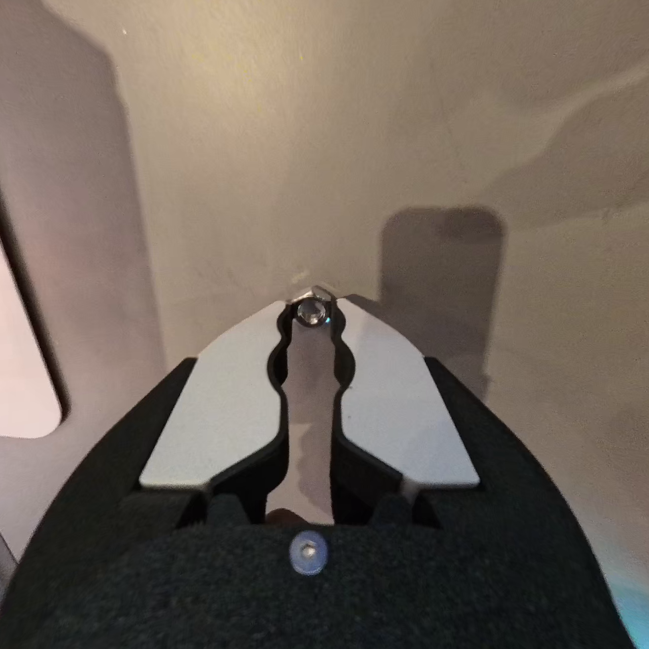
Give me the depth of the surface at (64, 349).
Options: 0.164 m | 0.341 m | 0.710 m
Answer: 0.164 m
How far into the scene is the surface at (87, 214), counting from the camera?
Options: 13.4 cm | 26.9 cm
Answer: 13.4 cm
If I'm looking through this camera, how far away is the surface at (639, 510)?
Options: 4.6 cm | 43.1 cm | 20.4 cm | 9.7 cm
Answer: 20.4 cm
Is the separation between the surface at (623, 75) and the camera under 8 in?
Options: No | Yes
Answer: Yes
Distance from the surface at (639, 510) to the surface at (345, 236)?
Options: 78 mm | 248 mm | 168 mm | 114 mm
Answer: 248 mm
